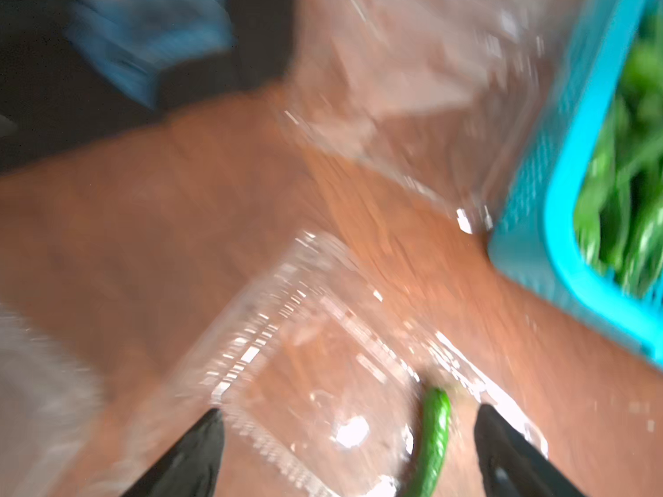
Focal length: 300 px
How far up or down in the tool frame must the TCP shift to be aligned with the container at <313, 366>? down 0.066 metres
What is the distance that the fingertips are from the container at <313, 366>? 0.103 metres
